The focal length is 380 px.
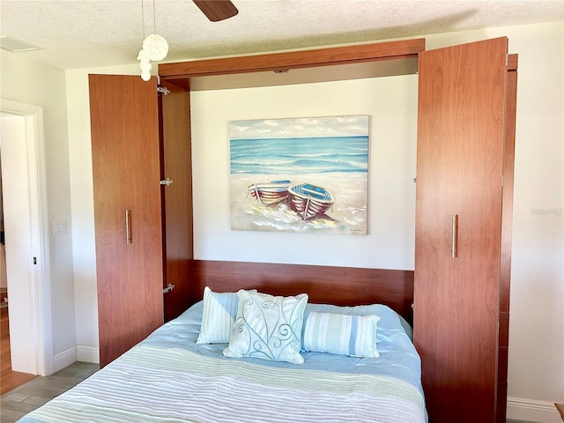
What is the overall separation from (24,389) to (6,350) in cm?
90

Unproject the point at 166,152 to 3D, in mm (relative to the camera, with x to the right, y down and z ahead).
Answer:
(-802, -406, 2629)

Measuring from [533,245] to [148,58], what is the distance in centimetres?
245

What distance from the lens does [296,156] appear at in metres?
2.76

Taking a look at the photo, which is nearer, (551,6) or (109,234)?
(551,6)

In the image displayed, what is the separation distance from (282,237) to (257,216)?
246 millimetres

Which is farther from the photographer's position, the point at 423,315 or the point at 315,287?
the point at 315,287

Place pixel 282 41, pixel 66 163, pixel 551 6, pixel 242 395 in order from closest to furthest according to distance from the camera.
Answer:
pixel 242 395
pixel 551 6
pixel 282 41
pixel 66 163

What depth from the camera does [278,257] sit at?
2.87 metres

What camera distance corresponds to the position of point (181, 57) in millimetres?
2893

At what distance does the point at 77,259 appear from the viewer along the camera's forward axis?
3.32m

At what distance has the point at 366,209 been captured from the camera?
2648 millimetres

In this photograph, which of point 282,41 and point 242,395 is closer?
point 242,395

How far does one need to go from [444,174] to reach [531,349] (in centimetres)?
135

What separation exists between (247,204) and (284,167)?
15.8 inches

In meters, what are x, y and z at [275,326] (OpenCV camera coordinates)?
(-0.04, 0.62, 2.06)

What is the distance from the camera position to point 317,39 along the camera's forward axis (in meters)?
2.53

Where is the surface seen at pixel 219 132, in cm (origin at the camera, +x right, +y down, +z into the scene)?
(-48, -61, 294)

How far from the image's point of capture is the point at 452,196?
2074 millimetres

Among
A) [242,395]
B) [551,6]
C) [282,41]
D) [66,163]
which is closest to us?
[242,395]

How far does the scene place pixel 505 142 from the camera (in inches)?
86.8

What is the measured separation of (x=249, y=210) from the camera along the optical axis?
2883 mm

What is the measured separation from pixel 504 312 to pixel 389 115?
1.44 m
